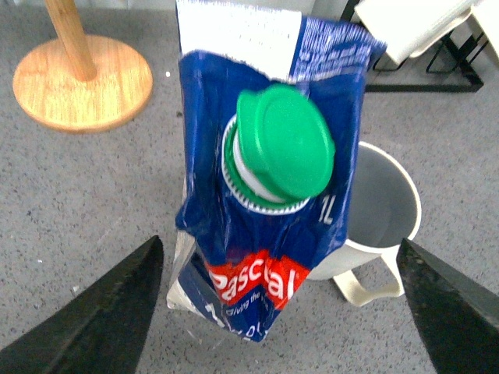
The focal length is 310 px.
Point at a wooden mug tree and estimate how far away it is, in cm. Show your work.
Location: (80, 82)
Edges: (32, 51), (147, 99)
Size in the image = sqrt((147 - 32)**2 + (99 - 51)**2) = 125 px
True size ~ 13.0 cm
Distance = focal length * true size / size in the image = 310 * 13.0 / 125 = 32.2 cm
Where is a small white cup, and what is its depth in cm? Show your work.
Location: (385, 202)
Edges: (349, 301), (401, 166)
Size in the image = sqrt((401 - 349)**2 + (301 - 166)**2) = 145 px
True size ~ 11.5 cm
Distance = focal length * true size / size in the image = 310 * 11.5 / 145 = 24.6 cm
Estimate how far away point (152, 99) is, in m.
0.334
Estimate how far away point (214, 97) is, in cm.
8.1
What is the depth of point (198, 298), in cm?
12.6
